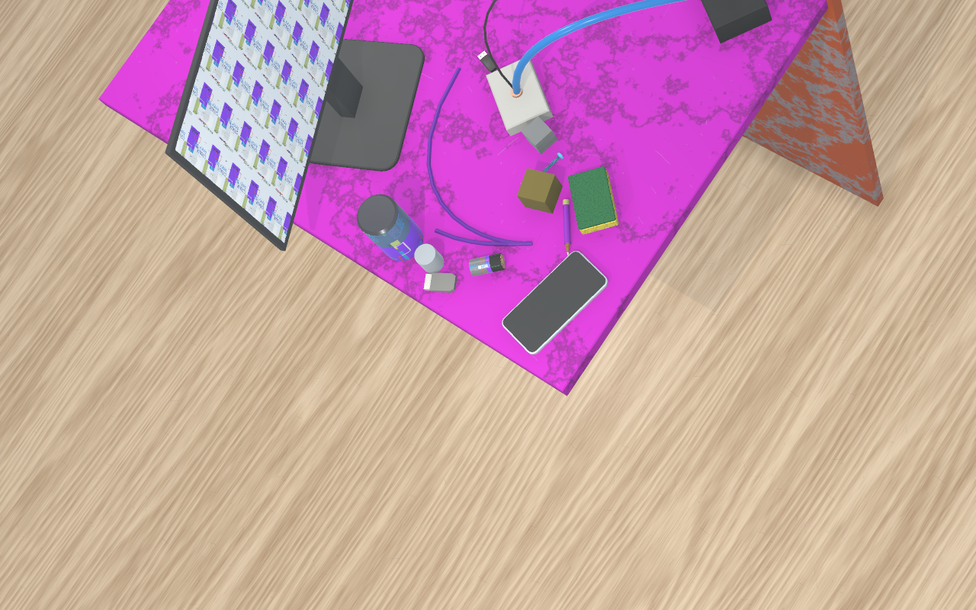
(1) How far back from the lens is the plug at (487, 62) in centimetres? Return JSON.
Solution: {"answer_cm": 265}
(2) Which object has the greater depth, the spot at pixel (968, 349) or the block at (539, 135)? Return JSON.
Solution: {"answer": "spot at pixel (968, 349)"}
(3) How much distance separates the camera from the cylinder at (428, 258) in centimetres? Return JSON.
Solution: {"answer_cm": 254}
